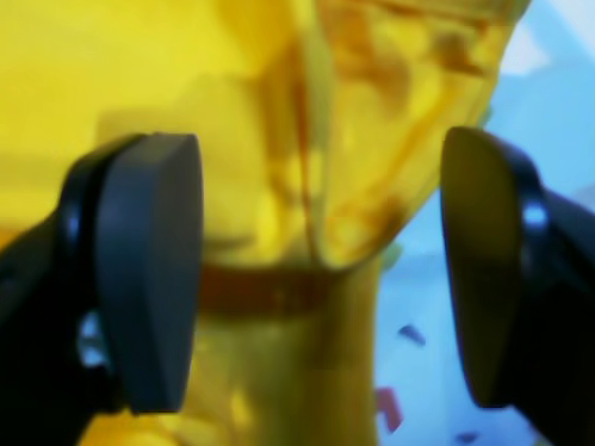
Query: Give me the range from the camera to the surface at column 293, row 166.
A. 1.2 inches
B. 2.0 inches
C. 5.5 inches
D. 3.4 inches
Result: C
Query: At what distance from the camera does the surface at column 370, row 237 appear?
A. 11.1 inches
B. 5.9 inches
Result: B
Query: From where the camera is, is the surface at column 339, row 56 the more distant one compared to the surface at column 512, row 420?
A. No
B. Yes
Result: A
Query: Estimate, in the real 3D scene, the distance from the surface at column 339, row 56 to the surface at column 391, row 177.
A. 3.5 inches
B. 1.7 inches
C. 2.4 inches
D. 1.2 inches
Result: D
